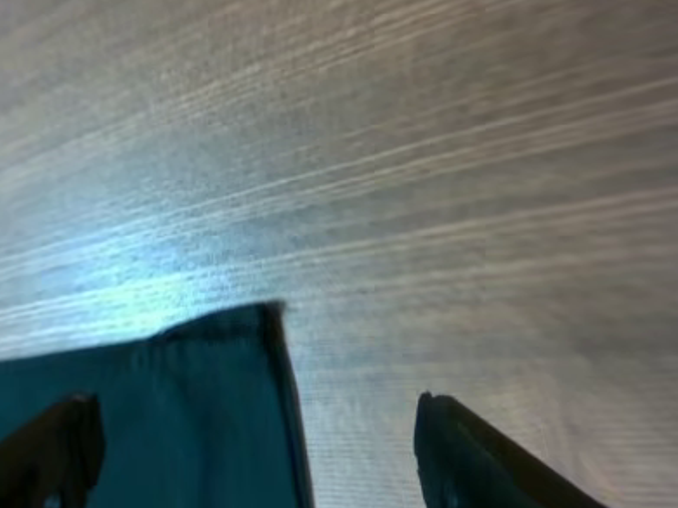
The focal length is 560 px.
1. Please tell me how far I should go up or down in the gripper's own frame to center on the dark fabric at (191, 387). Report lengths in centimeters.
down 7.1 cm
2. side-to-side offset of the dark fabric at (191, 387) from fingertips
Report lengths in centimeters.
left 2.5 cm
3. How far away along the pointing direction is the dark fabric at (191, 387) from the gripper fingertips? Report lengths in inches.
3.5 in
